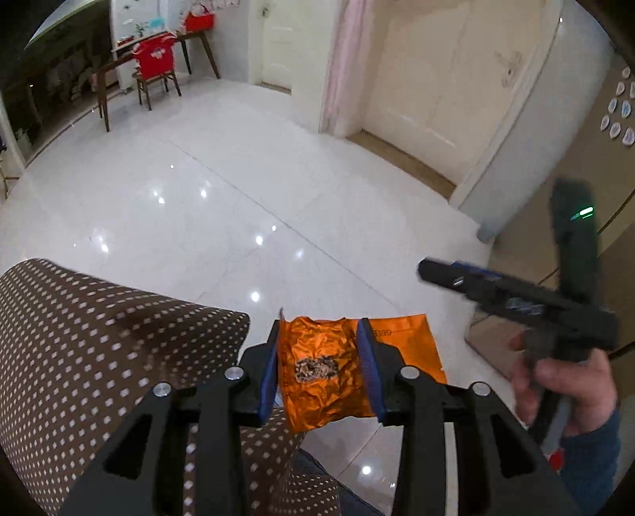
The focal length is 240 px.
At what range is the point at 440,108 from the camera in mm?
1184

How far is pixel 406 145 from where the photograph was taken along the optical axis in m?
1.561

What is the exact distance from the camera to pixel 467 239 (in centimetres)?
124.1

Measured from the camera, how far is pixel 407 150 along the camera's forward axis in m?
1.585

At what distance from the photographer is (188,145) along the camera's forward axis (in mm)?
1373

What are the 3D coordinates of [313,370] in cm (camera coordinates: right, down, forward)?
(-0.4, 4.6, 10.3)

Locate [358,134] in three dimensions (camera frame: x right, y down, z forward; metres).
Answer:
(0.278, -1.006, 1.657)

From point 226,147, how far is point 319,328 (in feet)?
5.317

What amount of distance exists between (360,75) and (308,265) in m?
1.256

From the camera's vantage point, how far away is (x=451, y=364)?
33.67 inches

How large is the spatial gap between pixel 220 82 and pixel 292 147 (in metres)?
1.904

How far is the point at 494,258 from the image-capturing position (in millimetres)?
1115

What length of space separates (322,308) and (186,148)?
4.608ft

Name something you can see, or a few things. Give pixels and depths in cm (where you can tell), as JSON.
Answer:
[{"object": "crumpled orange wrapper", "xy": [318, 369], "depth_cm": 10.3}, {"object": "white tiled floor", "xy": [238, 199], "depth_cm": 115.2}, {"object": "brown dotted cloth", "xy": [99, 337]}]

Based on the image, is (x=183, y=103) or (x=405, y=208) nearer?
(x=405, y=208)

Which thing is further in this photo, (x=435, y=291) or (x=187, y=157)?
(x=187, y=157)

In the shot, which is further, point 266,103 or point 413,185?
point 266,103

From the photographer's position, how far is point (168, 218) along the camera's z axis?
1042 mm
